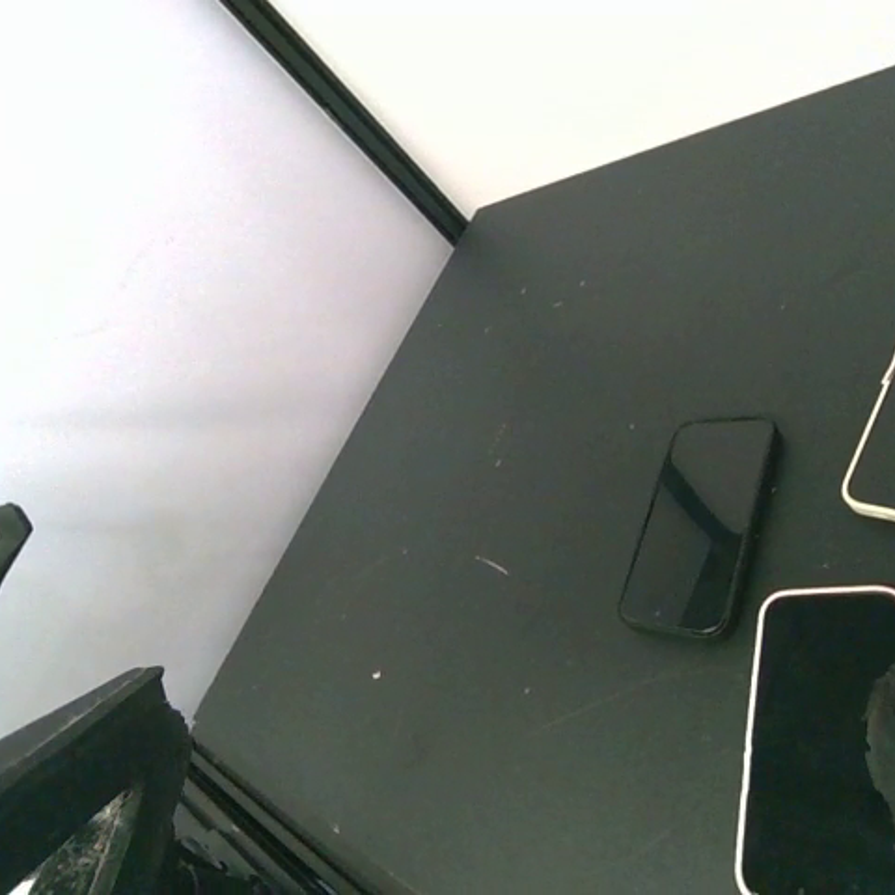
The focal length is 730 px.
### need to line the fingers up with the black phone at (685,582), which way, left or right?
Right

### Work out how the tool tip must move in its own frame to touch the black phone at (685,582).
3.9 inches to the right, 7.5 inches down, 11.3 inches forward

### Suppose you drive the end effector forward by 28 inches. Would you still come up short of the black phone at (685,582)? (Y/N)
N

